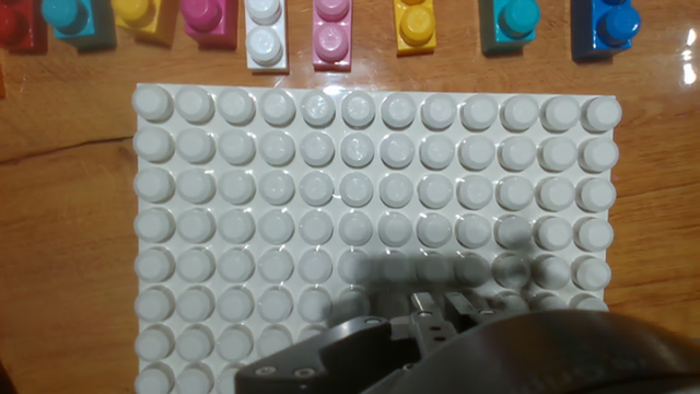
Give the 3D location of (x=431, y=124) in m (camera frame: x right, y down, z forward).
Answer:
(0.058, -0.059, 0.388)

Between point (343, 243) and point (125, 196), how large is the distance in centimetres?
19.0

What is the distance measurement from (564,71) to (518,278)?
17.9 cm

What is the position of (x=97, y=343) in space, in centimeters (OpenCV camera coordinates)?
(-22.3, 12.3, 42.7)

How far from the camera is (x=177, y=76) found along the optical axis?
41.4 centimetres

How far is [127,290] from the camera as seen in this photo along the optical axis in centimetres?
42.4

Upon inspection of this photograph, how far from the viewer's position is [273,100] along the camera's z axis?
37.7 cm

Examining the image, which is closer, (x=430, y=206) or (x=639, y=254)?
(x=430, y=206)

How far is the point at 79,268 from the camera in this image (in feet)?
1.385

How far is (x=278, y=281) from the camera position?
0.392 meters

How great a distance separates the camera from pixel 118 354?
42.8cm

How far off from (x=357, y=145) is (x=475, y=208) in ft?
0.354

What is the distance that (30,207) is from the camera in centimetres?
41.8

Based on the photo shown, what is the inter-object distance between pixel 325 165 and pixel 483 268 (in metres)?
0.151

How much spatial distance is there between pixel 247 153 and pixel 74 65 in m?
0.169

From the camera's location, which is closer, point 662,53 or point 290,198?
point 290,198

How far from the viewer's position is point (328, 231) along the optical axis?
392mm

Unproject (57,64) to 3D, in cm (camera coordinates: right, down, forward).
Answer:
(-24.8, -11.2, 41.0)

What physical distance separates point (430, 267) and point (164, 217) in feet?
0.697

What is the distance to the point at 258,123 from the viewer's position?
39.0 cm
